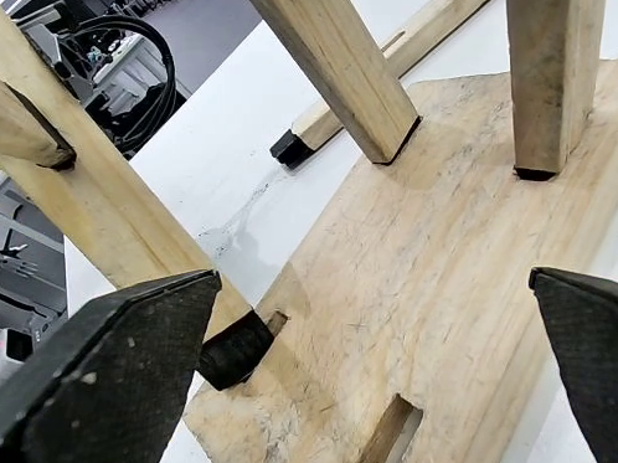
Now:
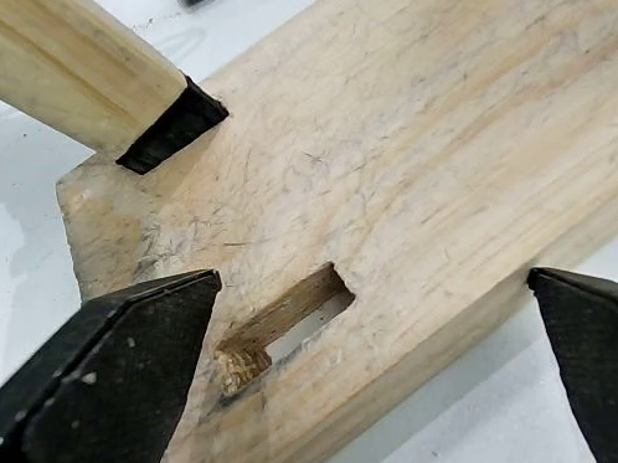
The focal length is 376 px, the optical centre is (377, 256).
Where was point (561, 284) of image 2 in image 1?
on the gripper
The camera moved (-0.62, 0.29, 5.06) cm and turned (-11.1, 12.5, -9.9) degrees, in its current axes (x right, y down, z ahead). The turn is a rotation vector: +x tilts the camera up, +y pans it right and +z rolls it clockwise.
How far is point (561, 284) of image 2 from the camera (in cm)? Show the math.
Same point in image 1: it moves with the camera, so can't triangulate
Depth ~ 8.0 cm
